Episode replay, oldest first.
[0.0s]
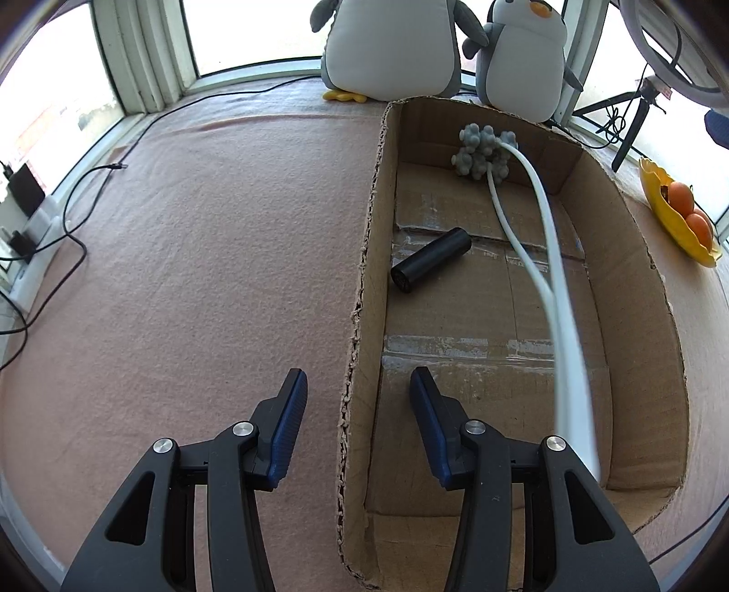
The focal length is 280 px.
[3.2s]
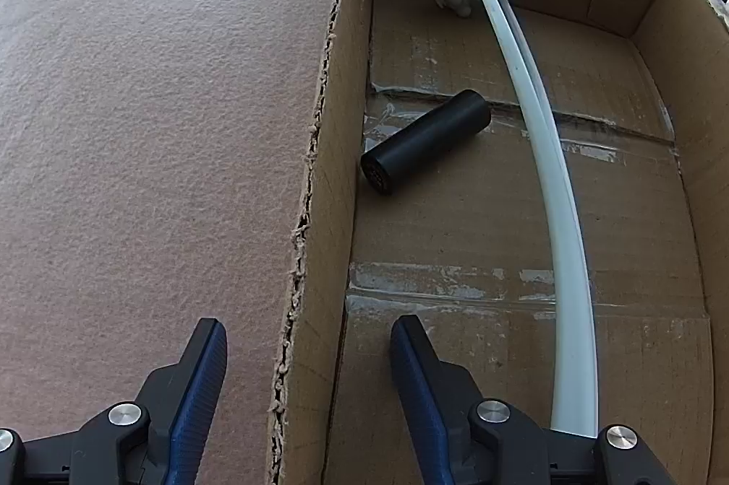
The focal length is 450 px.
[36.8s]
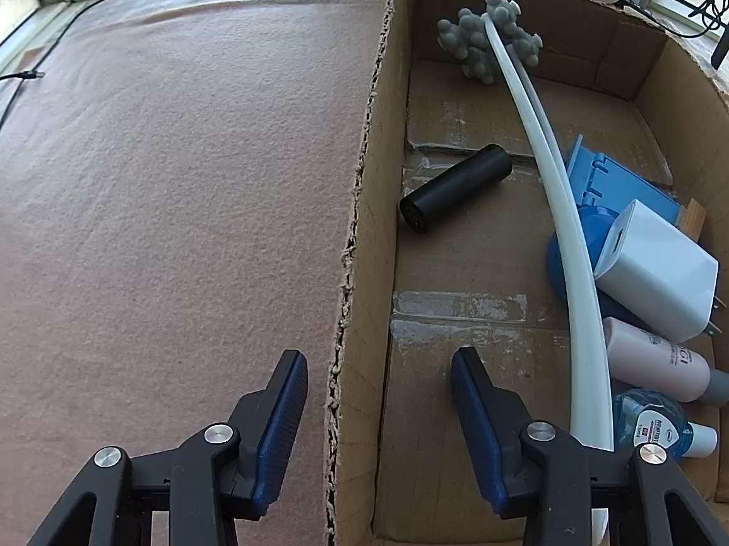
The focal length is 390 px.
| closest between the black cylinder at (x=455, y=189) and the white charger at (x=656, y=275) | white charger |
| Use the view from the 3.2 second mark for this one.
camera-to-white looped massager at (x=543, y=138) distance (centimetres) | 12 |
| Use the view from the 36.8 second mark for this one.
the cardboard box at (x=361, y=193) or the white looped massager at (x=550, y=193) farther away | white looped massager |
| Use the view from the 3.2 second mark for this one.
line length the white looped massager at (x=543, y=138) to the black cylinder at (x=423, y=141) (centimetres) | 4 |
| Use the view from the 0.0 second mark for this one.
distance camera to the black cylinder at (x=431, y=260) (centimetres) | 15 |
